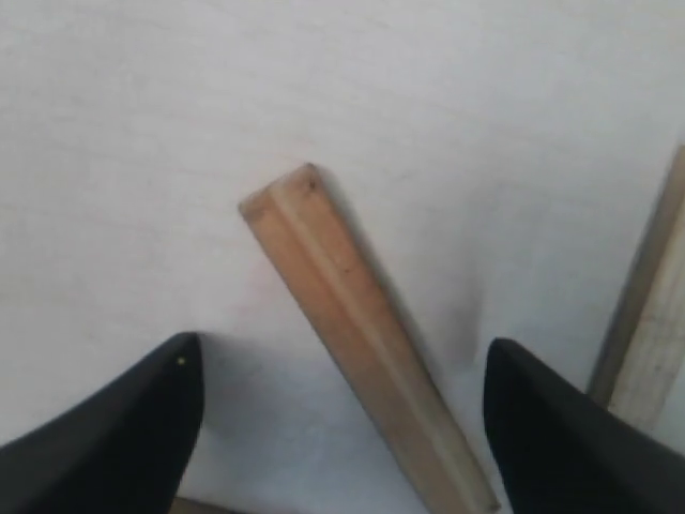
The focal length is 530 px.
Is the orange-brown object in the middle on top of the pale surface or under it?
on
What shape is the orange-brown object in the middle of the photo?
It is a long, straight, narrow bar with flat sides.
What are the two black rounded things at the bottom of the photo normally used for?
gripping objects
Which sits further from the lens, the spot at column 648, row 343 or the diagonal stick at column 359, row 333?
spot at column 648, row 343
